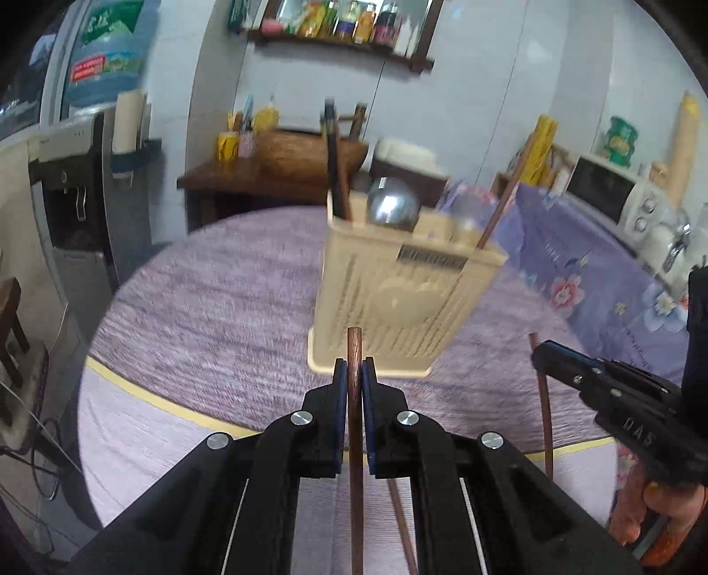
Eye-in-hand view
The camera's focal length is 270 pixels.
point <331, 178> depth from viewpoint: 199 mm
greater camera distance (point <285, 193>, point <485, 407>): Point <285, 193>
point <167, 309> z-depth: 261 mm
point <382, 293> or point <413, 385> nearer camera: Point <382, 293>
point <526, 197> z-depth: 925 mm
